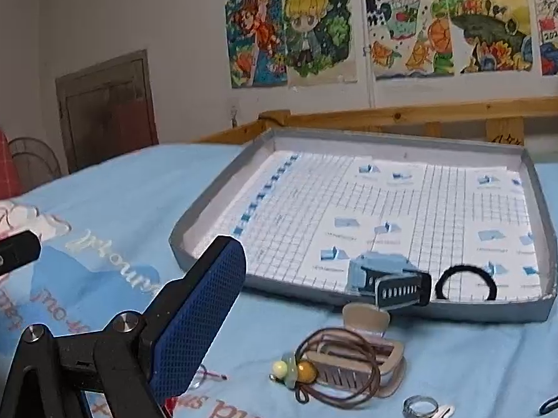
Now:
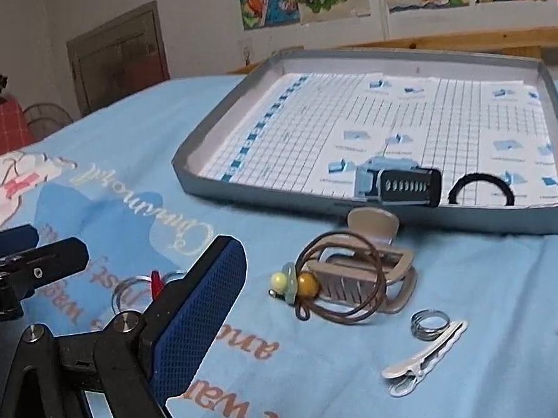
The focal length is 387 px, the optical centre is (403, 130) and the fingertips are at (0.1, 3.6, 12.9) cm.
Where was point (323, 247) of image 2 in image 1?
[321, 340]
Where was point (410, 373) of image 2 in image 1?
out of view
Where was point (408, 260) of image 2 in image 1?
[399, 352]
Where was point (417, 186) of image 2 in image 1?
[409, 289]
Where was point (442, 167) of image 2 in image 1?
[429, 260]
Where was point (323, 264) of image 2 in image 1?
[321, 355]
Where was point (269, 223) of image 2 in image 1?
[265, 308]
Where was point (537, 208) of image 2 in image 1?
[518, 302]
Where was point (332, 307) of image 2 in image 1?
[329, 391]
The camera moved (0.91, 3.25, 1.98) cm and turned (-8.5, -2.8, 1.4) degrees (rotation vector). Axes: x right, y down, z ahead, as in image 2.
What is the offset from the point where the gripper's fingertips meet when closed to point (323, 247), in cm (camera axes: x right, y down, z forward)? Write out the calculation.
Match in image 1: (321, 340)
Lens distortion: too large to triangulate
Estimated depth ≈ 22.0 cm
Right of the camera ≈ -4.8 cm
Down from the camera ≈ 7.0 cm
Offset = (right, down, depth) − fingertips = (-4.8, 7.0, 22.0) − (0.1, 3.6, 12.9) = (-4.9, 3.4, 9.1) cm
Between the fingers? no
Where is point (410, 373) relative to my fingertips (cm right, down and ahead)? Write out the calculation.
Match in image 1: out of view, so can't triangulate
Estimated depth ≈ 15.5 cm
Right of the camera ≈ 0.3 cm
Down from the camera ≈ 11.4 cm
Offset = (right, down, depth) − fingertips = (0.3, 11.4, 15.5) − (0.1, 3.6, 12.9) = (0.2, 7.8, 2.6) cm
Between the fingers? no
